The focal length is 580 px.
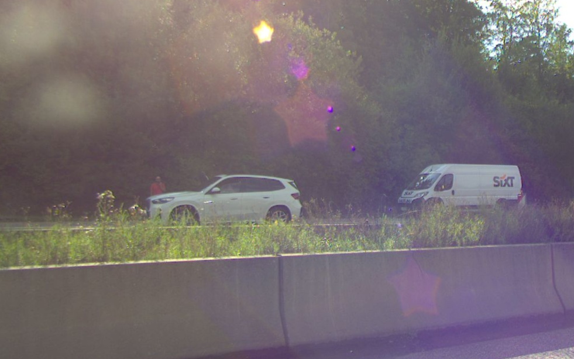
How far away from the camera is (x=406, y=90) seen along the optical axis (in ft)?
107

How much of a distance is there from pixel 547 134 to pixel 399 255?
113 feet

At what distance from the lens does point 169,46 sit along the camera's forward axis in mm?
25108

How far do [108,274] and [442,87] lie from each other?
29594mm

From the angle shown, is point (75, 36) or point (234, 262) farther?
point (75, 36)

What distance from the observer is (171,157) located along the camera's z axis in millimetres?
26923

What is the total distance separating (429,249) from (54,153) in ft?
67.2

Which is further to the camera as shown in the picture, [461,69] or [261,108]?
[461,69]

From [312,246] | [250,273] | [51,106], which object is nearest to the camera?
[250,273]

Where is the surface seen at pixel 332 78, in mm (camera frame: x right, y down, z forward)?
(2227, -4640, 27765)

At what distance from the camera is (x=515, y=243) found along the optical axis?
21.2ft

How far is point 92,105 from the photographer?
23337mm

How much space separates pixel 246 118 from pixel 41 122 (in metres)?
8.29

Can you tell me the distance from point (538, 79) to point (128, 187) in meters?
54.1

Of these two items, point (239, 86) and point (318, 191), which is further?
point (239, 86)

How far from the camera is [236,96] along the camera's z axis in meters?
25.6

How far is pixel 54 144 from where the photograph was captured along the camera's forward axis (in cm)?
2384

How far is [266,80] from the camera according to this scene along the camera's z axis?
28.3 m

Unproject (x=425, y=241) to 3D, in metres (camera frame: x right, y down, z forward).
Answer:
(1.57, 0.68, 6.39)

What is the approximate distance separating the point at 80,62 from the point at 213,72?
218 inches

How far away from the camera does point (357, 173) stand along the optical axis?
29.8 meters

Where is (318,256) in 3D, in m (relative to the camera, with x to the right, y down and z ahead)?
(0.31, 0.70, 5.48)

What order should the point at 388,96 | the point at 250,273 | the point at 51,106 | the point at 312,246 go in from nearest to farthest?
the point at 250,273 < the point at 312,246 < the point at 51,106 < the point at 388,96
